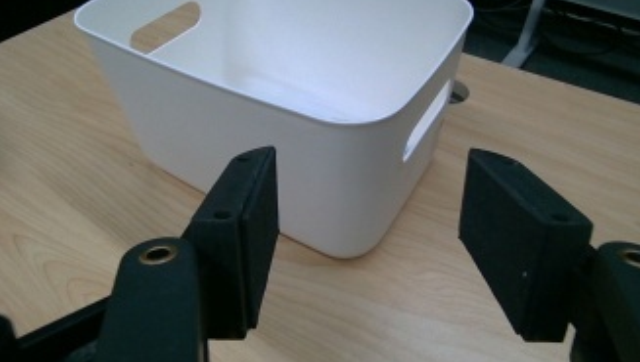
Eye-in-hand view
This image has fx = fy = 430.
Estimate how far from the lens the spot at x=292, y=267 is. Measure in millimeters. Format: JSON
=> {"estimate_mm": 331}
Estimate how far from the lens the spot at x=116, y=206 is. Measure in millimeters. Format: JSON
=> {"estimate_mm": 378}
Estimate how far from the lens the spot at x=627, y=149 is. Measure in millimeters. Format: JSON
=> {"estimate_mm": 397}
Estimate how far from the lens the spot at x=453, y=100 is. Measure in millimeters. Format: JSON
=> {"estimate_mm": 455}
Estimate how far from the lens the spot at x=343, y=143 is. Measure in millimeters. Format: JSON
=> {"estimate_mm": 228}
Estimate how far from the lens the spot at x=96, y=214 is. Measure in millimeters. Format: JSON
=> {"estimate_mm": 373}
